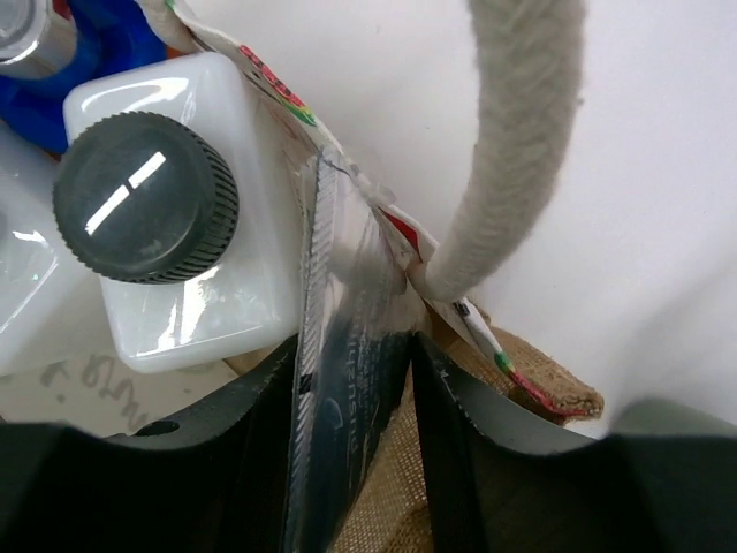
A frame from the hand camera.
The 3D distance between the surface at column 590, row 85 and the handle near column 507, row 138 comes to 260 mm.
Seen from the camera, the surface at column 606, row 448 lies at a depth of 37 mm.
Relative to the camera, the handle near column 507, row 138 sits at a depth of 51 mm.
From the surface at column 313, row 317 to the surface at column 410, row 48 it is 236 mm.
